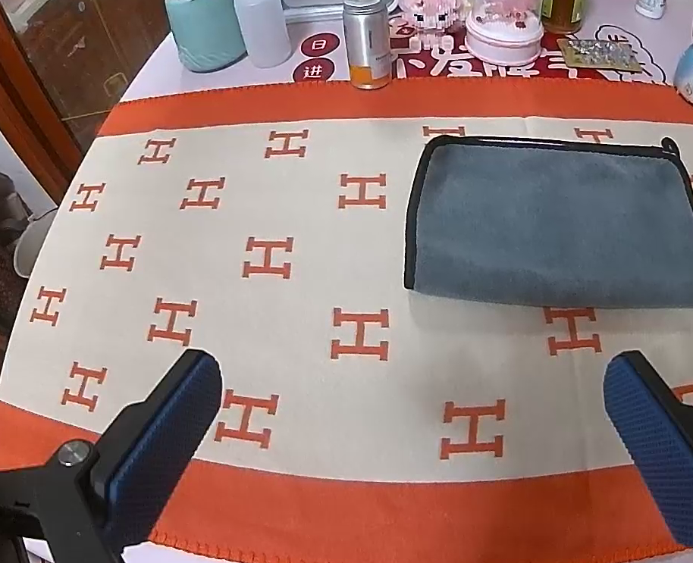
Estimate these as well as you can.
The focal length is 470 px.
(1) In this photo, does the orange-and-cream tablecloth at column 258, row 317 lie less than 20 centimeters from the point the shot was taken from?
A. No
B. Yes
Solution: A
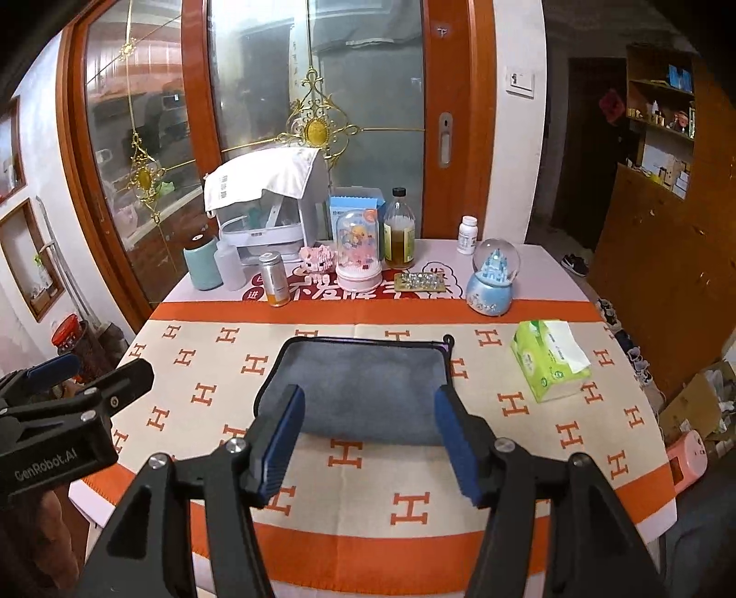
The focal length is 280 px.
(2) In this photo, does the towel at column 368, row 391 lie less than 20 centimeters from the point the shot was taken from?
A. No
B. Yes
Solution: A
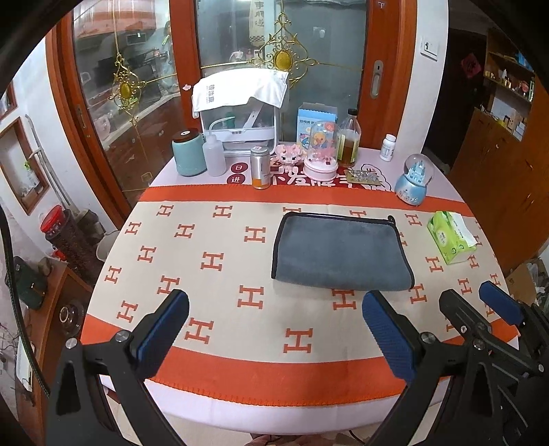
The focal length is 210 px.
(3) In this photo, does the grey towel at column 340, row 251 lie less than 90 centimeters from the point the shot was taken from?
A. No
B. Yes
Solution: B
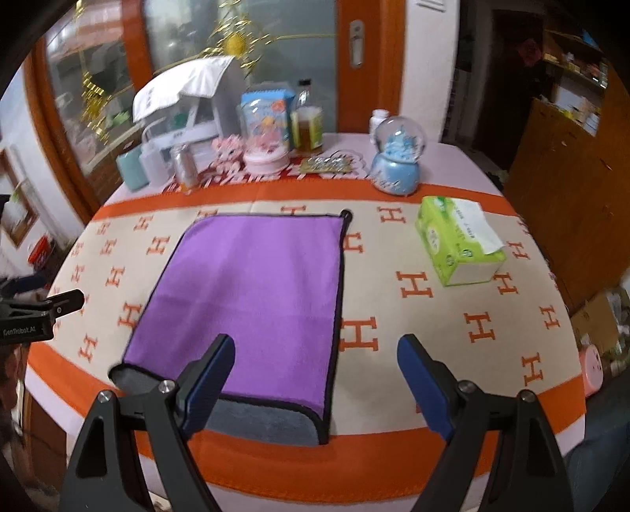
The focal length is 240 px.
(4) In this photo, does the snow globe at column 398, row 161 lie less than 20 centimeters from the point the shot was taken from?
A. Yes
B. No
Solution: B
